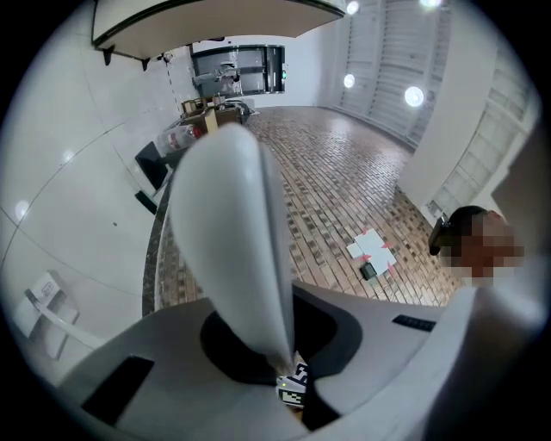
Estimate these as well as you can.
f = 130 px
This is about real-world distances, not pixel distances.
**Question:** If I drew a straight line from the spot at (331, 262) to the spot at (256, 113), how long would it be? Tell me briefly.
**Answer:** roughly 458.0 centimeters

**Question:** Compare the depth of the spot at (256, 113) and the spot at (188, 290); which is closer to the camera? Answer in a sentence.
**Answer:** Pretty sure it's the spot at (188, 290).

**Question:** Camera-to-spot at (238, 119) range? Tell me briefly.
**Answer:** 142.9 centimeters, roughly.

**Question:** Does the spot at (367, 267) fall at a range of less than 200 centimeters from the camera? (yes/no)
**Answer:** yes

